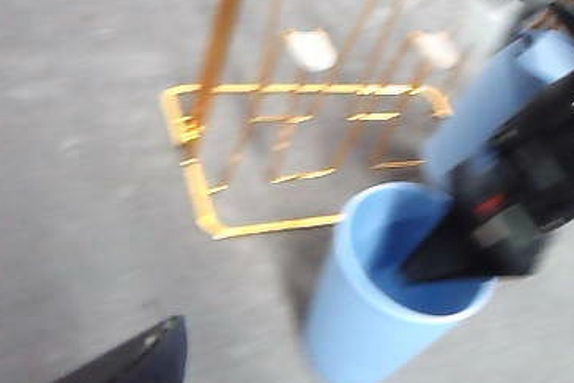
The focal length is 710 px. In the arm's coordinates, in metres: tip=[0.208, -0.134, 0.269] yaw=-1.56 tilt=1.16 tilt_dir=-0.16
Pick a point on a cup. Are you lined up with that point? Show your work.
Cup: at (349, 333)
Spot straight below the gripper: below the image
Offset right in the image: about 0.049 m
Offset up in the image: about 0.125 m
Image right, in the arm's axes = (cos(yaw), sin(yaw)) = (cos(-1.56), sin(-1.56)) = (0.011, -1.000)
Image up, in the arm's axes = (-sin(yaw), cos(yaw)) = (1.000, 0.011)
Move = offset right * image right + offset up * image up = 0.049 * (0.011, -1.000) + 0.125 * (1.000, 0.011) = (0.126, -0.048) m
Target = tip + move = (0.208, -0.134) + (0.126, -0.048) = (0.334, -0.182) m
Length of the move = sqrt(0.126^2 + (-0.048)^2) = 0.135 m
Lined up (within 0.02 m)? 0.135 >= 0.02, so no
